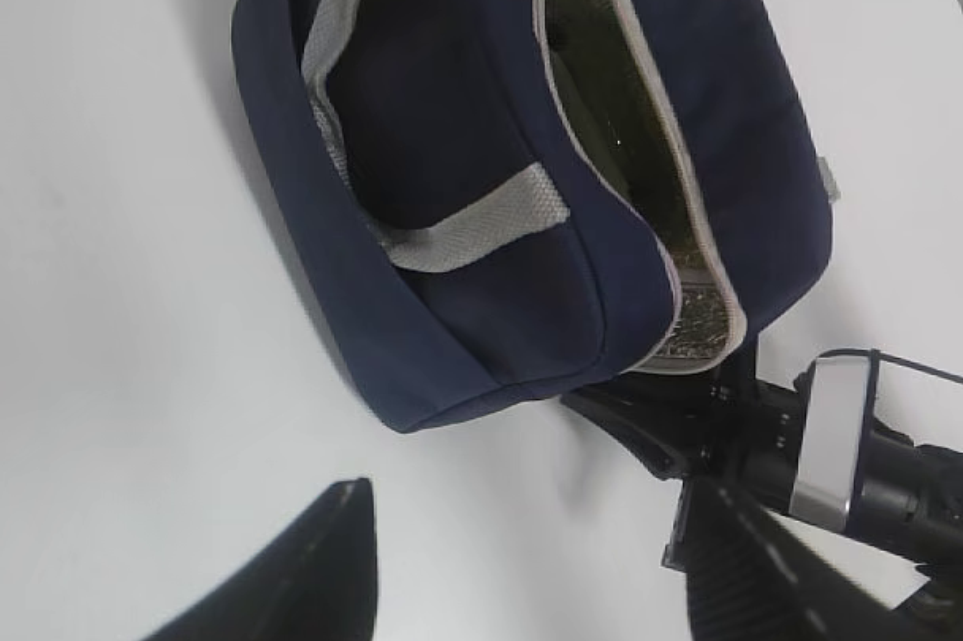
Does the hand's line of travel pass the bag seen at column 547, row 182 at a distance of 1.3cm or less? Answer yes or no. No
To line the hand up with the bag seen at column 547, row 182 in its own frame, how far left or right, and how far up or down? Right by 0.9cm, up by 3.1cm
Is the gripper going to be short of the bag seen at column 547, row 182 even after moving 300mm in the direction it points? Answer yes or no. No
